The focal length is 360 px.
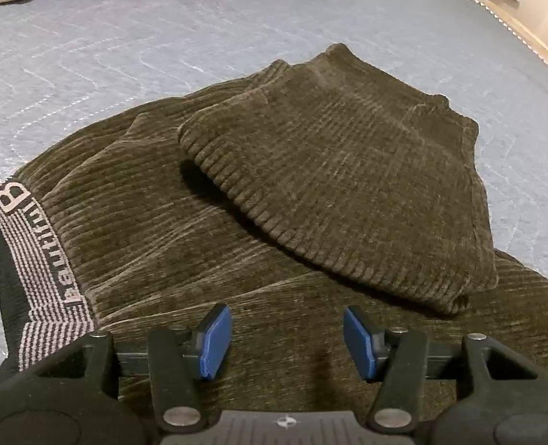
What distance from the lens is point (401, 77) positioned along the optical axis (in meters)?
0.49

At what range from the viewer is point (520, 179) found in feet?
1.32

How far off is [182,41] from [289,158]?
0.950 feet

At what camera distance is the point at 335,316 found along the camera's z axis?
0.733ft

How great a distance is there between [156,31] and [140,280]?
39.8 centimetres

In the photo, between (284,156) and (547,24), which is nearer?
(284,156)

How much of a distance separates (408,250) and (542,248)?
243 mm

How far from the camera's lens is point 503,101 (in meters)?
0.55

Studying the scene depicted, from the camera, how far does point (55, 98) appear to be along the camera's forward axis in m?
0.33

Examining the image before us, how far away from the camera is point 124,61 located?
38.8cm

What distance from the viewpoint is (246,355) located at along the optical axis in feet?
0.64

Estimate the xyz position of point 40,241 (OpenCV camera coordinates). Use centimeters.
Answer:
(-14.8, 1.1, 19.6)

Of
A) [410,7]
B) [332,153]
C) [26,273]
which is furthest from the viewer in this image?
[410,7]

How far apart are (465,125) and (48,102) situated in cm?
51.1

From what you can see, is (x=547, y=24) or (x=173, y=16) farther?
(x=547, y=24)

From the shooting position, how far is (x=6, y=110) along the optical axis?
0.31m

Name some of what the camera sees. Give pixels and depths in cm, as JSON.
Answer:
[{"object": "striped lettered waistband", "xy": [35, 251], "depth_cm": 19.2}, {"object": "grey quilted mattress", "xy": [107, 63], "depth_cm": 37.9}]

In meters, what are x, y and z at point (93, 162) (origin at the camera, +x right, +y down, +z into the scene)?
(-0.132, -0.044, 0.239)
